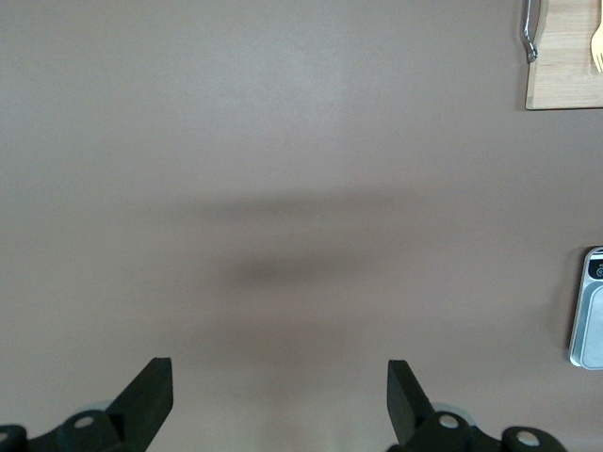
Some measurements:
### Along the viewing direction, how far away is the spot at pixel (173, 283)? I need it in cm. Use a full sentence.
The z-distance from the camera to the spot at pixel (173, 283) is 54.2 cm.

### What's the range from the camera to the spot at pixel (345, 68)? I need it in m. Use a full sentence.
The spot at pixel (345, 68) lies at roughly 0.472 m from the camera.

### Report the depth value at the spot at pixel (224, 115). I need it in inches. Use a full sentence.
In this image, the depth of the spot at pixel (224, 115) is roughly 19.0 in.

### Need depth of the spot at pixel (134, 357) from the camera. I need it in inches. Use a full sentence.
The spot at pixel (134, 357) sits 22.6 in from the camera.

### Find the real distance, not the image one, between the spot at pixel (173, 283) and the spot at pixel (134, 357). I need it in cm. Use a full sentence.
A straight line from the spot at pixel (173, 283) to the spot at pixel (134, 357) would be 14.5 cm long.

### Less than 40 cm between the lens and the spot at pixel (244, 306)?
no

